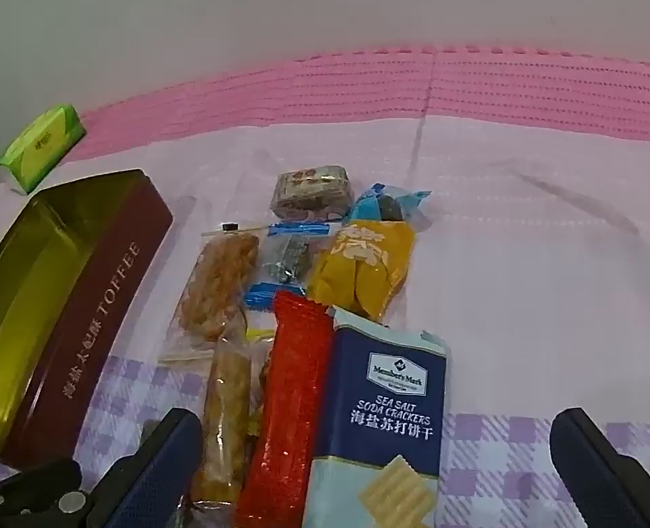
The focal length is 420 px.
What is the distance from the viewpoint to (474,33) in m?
0.38

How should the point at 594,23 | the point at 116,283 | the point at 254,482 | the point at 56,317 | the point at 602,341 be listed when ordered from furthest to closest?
the point at 594,23, the point at 116,283, the point at 56,317, the point at 602,341, the point at 254,482

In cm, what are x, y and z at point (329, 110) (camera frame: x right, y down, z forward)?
(0.1, -14.6, 38.0)

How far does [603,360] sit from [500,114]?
232mm

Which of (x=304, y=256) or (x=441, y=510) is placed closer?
(x=441, y=510)

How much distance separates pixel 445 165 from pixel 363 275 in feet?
0.42

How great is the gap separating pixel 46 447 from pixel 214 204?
0.723 ft

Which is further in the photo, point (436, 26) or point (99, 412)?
point (436, 26)

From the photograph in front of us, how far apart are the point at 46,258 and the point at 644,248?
1.656 feet

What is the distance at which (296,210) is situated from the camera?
0.28 metres

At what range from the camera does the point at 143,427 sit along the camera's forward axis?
0.22 meters

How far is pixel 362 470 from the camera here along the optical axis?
14.7 centimetres

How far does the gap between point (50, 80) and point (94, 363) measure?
60.6cm

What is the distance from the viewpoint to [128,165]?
0.42 metres

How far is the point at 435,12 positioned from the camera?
380 millimetres

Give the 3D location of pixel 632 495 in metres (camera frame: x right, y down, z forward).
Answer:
(0.057, 0.044, 0.054)

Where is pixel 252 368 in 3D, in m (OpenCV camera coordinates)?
(-0.034, 0.047, 0.185)

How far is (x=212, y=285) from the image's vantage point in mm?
245

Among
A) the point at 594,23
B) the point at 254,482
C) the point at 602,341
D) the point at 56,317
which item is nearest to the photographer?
the point at 254,482

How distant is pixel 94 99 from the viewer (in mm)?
589

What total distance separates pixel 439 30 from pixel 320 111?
167 millimetres

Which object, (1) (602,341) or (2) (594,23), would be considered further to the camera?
(2) (594,23)

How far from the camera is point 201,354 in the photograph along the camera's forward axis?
236mm
